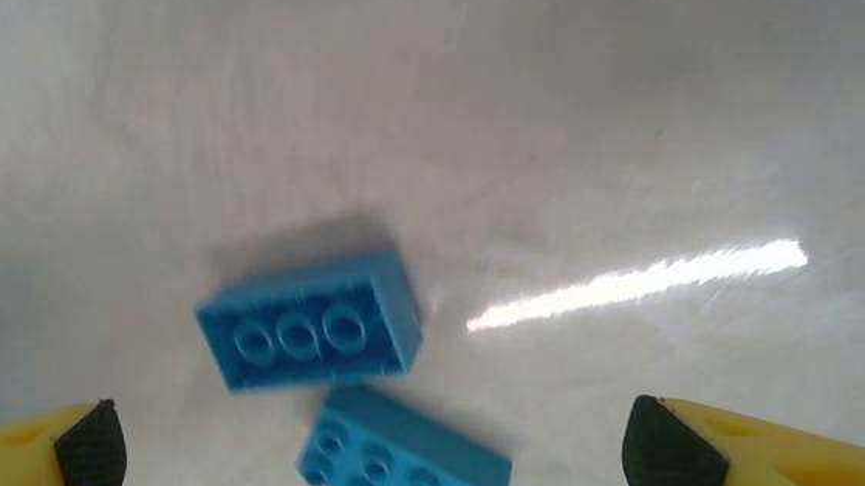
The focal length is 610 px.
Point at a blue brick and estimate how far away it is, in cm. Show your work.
Position in the image: (336, 321)
Endpoints: (212, 350), (414, 307)
Apparent size = √((414 - 212)² + (350 - 307)²) = 207 px
Physical size ≈ 6.6 cm
Depth = focal length × physical size / apparent size = 610 × 6.6 / 207 = 19.4 cm
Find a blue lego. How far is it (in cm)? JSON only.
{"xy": [406, 471], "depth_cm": 18.9}
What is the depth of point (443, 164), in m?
0.172
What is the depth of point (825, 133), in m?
0.139
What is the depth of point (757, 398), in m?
0.164
